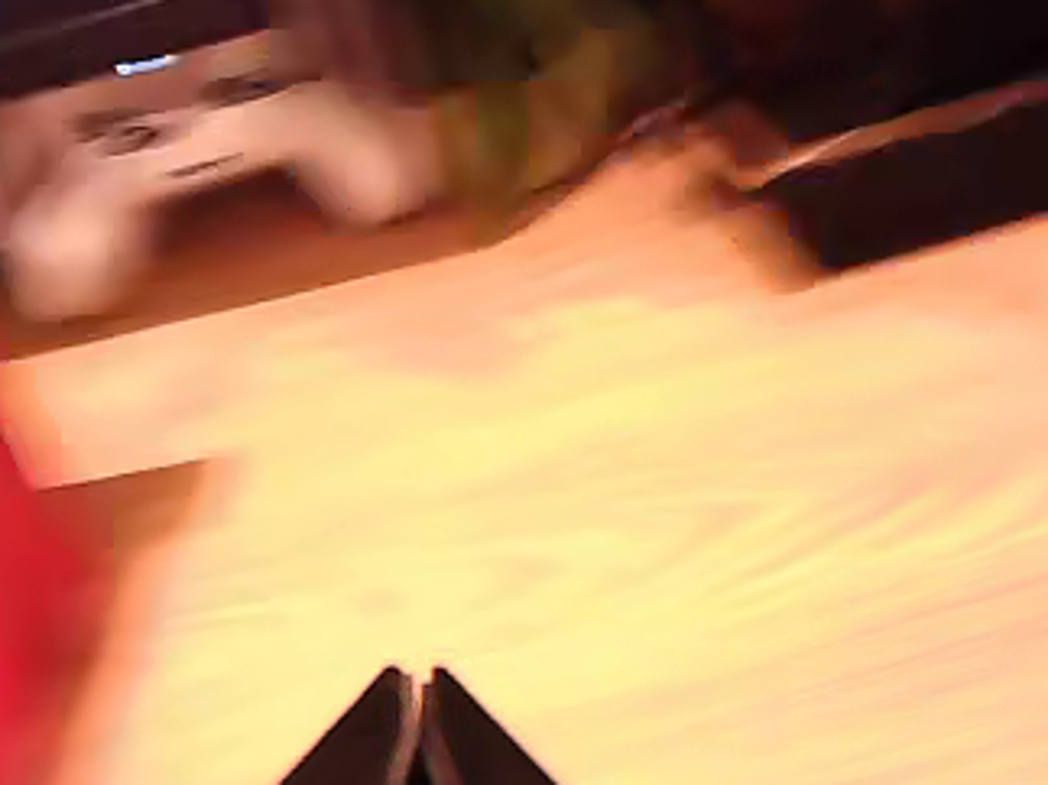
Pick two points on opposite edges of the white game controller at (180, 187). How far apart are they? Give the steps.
Actual size ~ 15.3 cm
Edge pixels: (6, 243), (380, 124)
Size in the image = sqrt((380 - 6)**2 + (243 - 124)**2) = 392 px
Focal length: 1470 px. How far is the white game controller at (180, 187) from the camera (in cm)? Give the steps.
Depth = focal length * actual size / size in the image = 1470 * 15.3 / 392 = 57.4 cm
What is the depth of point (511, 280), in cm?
49.8
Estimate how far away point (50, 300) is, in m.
0.572
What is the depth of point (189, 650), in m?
0.383
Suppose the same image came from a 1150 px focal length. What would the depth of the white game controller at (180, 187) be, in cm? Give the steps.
Depth = focal length * actual size / size in the image = 1150 * 15.3 / 392 = 44.9 cm
